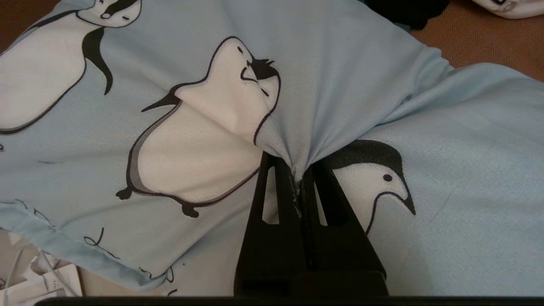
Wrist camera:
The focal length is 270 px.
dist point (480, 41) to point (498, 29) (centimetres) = 3.1
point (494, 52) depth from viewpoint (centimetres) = 39.6
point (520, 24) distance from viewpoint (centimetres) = 39.4
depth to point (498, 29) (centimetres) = 39.9
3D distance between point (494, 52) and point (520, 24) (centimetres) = 5.4
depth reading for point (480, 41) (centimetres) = 40.1
